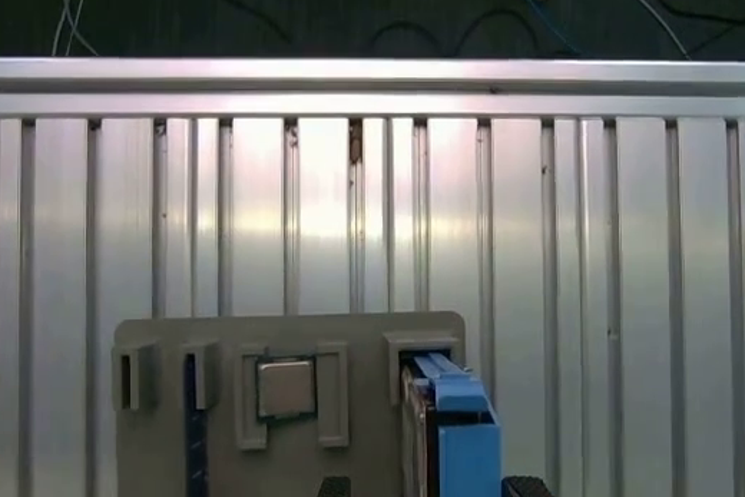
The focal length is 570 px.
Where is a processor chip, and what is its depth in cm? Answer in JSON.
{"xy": [282, 388], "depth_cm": 32.6}
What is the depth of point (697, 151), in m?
0.36
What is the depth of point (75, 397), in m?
0.34
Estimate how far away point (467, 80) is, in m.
0.35
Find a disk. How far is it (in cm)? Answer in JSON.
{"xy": [452, 449], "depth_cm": 18.7}
